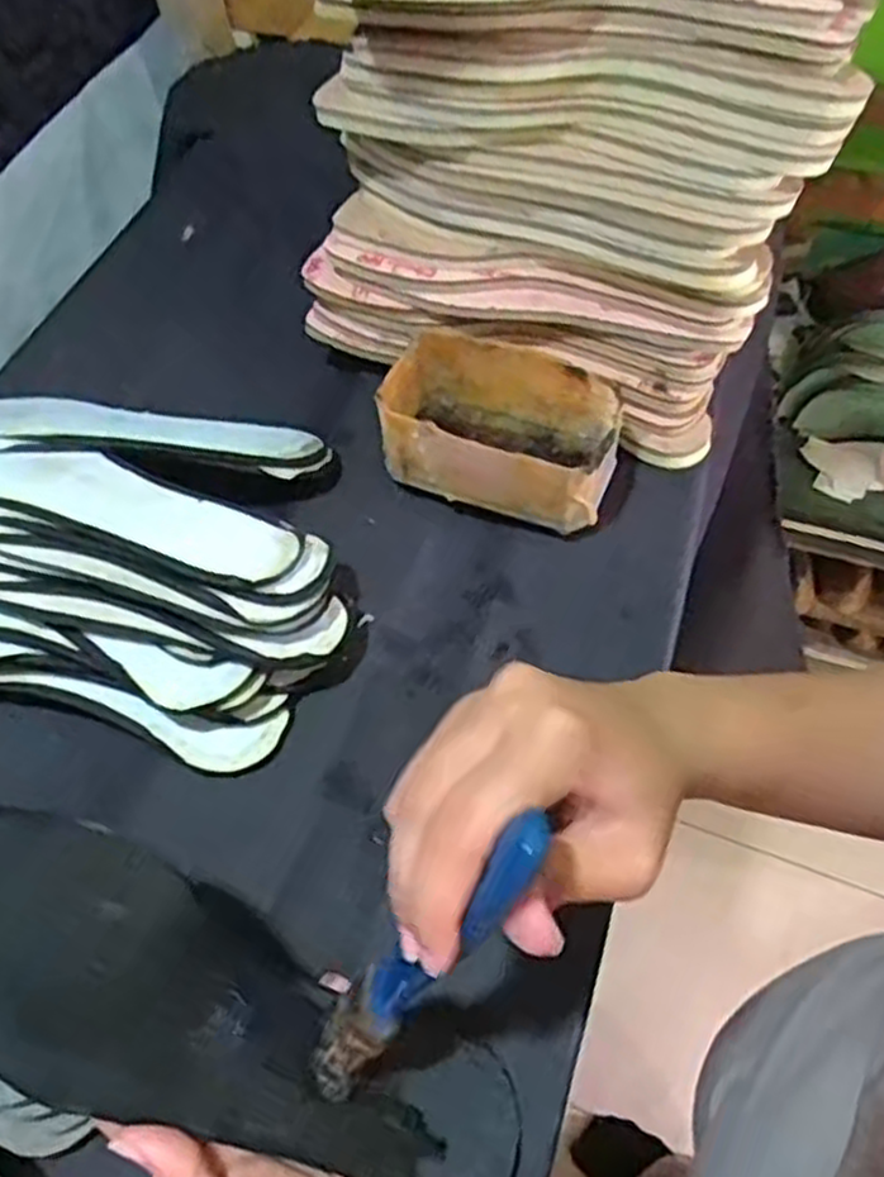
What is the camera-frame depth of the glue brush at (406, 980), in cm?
27.2
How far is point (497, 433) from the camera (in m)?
0.475
